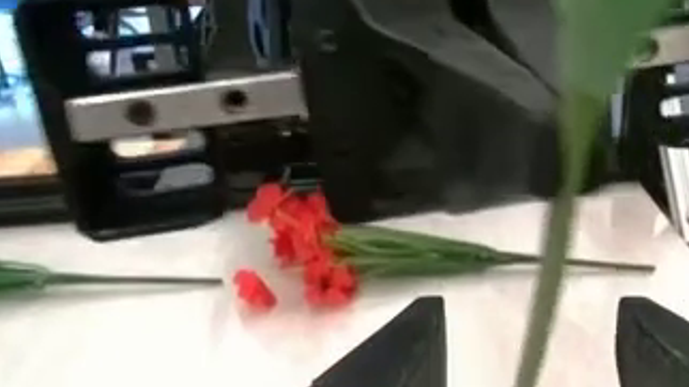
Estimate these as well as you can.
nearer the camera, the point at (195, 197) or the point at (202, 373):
The point at (195, 197)
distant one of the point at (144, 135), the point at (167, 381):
The point at (167, 381)
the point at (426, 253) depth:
51.9 centimeters
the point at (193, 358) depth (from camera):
46.3 centimeters
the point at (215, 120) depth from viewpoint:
16.0 centimeters
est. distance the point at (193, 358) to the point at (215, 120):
33.3 centimeters
